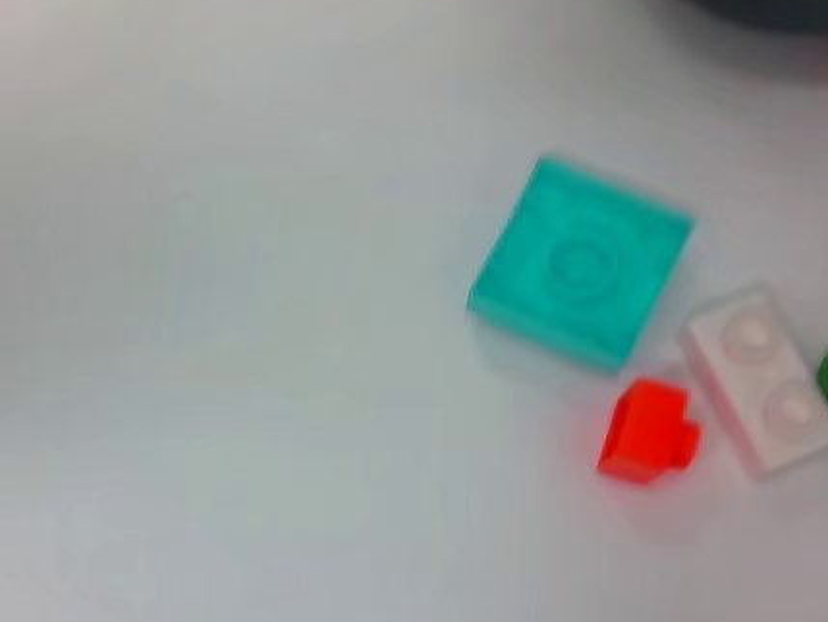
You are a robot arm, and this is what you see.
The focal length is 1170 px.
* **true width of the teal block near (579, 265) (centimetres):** 3
